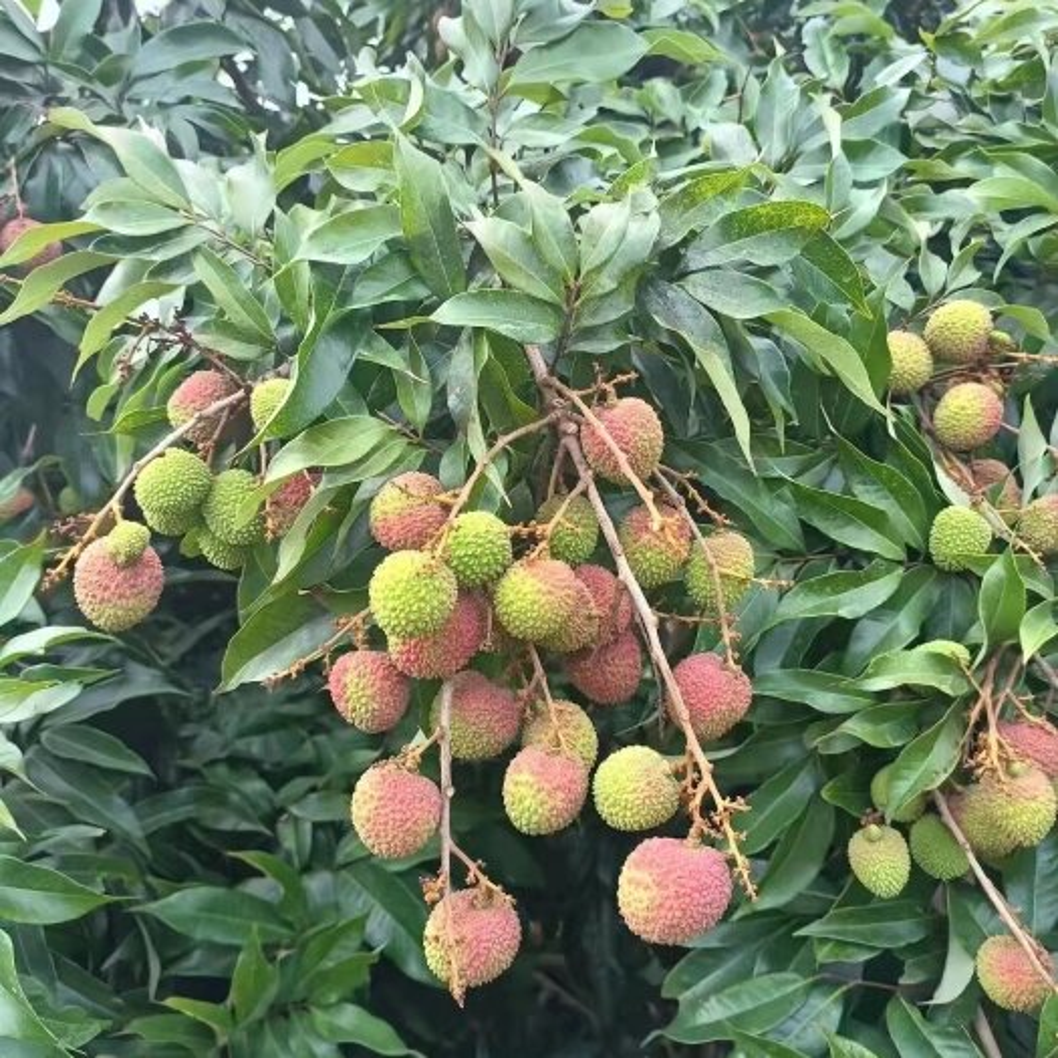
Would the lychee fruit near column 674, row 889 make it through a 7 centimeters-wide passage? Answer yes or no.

Yes

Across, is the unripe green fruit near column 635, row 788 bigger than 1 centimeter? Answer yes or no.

Yes

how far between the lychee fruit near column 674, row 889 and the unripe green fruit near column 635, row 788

Roughly 3.3 centimeters

